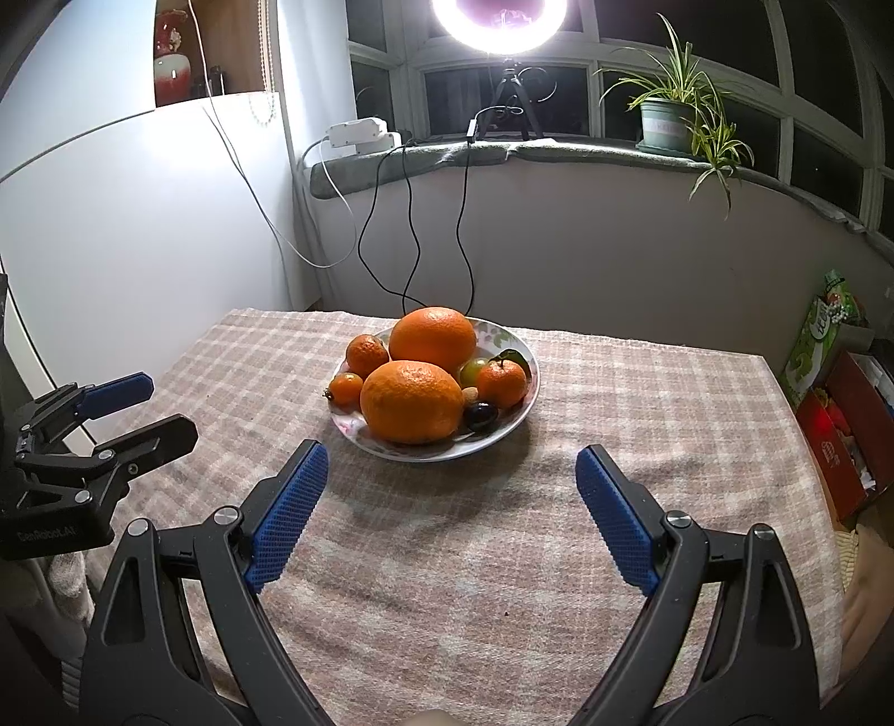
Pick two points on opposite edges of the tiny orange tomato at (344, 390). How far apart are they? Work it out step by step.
Physical size ≈ 3.0 cm
Edge pixels: (340, 408), (349, 372)
Size in pixels = √((349 − 340)² + (408 − 372)²) = 37 px
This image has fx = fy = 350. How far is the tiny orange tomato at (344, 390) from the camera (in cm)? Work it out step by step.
Distance from the camera = focal length × physical size / size in pixels = 350 × 3.0 / 37 = 28.4 cm
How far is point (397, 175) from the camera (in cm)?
57.6
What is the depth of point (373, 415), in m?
0.224
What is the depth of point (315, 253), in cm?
74.4
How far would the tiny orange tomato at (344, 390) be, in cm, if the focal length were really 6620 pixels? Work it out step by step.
Distance from the camera = focal length × physical size / size in pixels = 6620 × 3.0 / 37 = 536.8 cm
